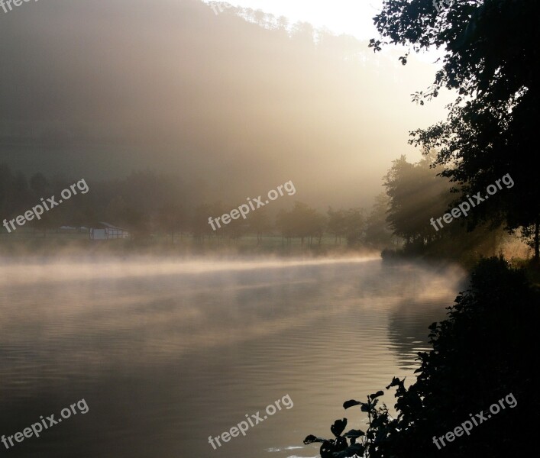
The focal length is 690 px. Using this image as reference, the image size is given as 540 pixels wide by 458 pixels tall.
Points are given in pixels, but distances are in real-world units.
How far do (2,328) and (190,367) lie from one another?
526 inches

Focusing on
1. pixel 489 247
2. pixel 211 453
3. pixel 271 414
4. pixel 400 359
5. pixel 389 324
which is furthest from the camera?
pixel 489 247

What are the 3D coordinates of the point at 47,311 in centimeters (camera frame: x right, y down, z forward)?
(-1243, 459, 3853)

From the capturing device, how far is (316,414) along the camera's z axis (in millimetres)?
15156

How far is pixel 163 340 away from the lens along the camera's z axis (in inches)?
1072

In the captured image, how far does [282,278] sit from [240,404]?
57812 millimetres

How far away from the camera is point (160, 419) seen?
1465 centimetres

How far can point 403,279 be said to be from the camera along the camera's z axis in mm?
65312

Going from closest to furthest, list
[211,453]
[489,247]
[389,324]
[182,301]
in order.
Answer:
[211,453] < [389,324] < [182,301] < [489,247]

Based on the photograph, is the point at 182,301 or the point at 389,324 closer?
the point at 389,324

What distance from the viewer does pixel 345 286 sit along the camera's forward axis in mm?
59219

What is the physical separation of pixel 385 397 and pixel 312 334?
12.4m

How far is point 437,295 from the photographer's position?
46.7 metres

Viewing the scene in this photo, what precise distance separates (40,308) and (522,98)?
29204mm

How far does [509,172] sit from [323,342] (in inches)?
407

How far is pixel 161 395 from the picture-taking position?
1719 cm

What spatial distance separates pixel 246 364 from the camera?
2162cm

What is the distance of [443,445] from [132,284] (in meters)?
57.5

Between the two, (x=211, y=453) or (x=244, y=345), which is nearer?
(x=211, y=453)

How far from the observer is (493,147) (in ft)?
95.9

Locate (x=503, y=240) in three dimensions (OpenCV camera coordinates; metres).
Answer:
(25.77, 1.31, 75.94)

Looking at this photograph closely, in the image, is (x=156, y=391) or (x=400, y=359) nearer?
(x=156, y=391)

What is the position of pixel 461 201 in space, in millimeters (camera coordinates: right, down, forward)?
(9506, -1345, 34156)
